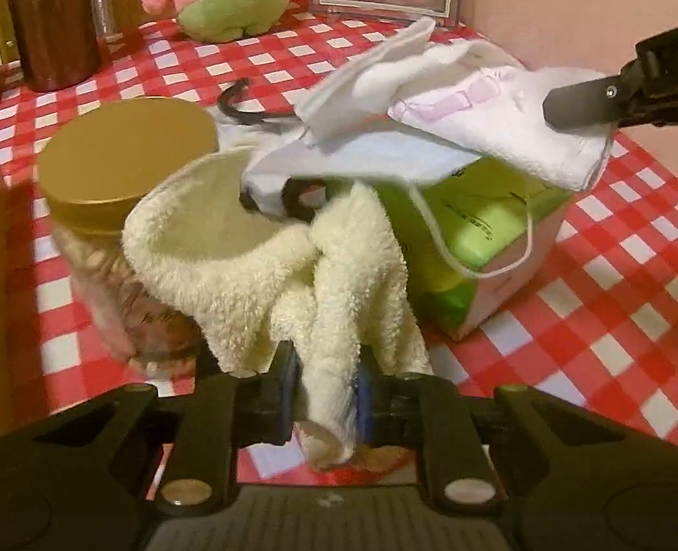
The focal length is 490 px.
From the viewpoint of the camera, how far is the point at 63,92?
50.9cm

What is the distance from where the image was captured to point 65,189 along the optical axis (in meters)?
0.187

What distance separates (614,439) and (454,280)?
191 millimetres

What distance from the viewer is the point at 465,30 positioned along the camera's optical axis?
641mm

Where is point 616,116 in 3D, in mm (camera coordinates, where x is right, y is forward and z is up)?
(116, 169, 63)

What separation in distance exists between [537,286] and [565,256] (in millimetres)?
46

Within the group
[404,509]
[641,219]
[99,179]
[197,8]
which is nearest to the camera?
[404,509]

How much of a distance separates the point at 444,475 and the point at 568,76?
20.0cm

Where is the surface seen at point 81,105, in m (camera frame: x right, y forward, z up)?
(-0.304, 0.486, 0.195)

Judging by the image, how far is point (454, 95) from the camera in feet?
0.759

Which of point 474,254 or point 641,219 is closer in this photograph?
point 474,254

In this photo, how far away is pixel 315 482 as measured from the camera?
236mm

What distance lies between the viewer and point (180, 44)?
579mm

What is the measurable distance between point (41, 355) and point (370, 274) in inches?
9.79

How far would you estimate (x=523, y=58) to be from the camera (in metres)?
0.591

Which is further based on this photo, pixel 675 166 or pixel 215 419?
pixel 675 166

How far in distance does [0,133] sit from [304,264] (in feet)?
1.663

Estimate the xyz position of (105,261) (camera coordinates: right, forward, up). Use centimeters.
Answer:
(-10.8, 20.7, 0.5)

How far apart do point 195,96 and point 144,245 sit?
401mm

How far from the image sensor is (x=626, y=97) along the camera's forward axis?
15.5 cm

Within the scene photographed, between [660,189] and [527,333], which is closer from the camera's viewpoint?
[527,333]

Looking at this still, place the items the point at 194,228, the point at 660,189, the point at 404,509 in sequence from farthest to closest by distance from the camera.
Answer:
the point at 660,189
the point at 194,228
the point at 404,509

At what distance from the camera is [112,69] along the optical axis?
0.540 meters
